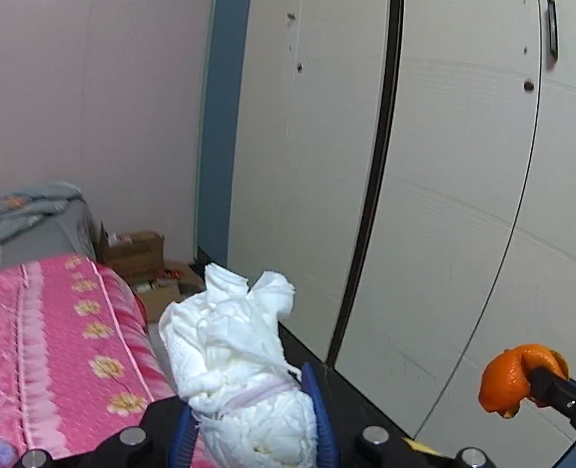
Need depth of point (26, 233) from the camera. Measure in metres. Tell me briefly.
The depth is 0.928 metres.
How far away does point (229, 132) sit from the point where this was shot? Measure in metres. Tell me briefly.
1.449 metres, roughly.
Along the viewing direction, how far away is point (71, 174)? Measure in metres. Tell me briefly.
1.358 metres, roughly.
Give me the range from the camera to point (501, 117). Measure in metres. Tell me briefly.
Somewhere near 0.565 metres.
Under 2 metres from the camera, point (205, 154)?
Yes.
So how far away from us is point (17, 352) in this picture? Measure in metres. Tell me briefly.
It's roughly 0.369 metres from the lens.
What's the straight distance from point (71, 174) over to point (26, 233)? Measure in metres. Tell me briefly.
Roughly 0.525 metres.
